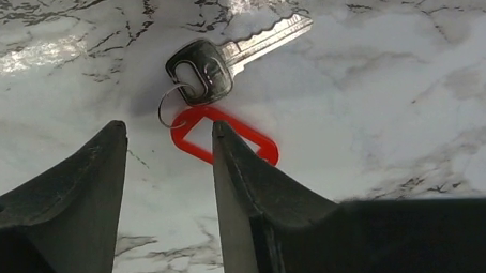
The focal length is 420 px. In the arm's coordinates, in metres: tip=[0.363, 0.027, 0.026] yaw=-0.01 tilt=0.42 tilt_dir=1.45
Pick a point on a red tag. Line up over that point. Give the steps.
Red tag: at (187, 118)
Going straight down, the gripper lands at: (167, 112)
Error right in the picture ~ 0.008 m
Error up in the picture ~ -0.003 m
Picture right, in the arm's axes = (cos(yaw), sin(yaw)) = (cos(-0.01), sin(-0.01)) = (1.000, -0.010)
Picture up, in the arm's axes = (-sin(yaw), cos(yaw)) = (0.010, 1.000)
Move = error right * picture right + error up * picture up = 0.008 * (1.000, -0.010) + (-0.003) * (0.010, 1.000) = (0.008, -0.003) m
New position = tip + move = (0.363, 0.027) + (0.008, -0.003) = (0.371, 0.024) m
Length of the move = sqrt(0.008**2 + (-0.003)**2) = 0.009 m
Lined up before moving (within 0.02 m)? 0.009 < 0.02, so yes
